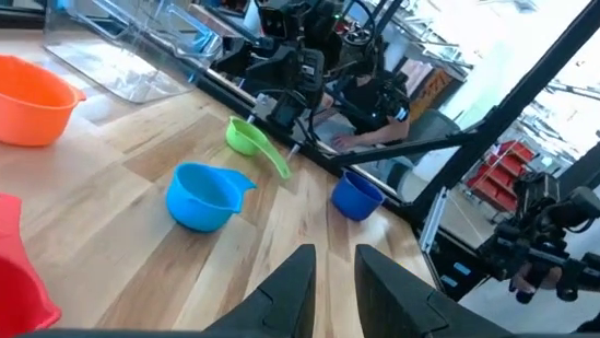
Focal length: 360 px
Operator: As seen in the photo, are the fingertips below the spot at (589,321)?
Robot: no
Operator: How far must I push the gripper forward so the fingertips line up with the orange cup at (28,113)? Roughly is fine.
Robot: approximately 20cm
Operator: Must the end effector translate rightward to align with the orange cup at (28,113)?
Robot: no
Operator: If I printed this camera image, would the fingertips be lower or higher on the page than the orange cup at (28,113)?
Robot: lower
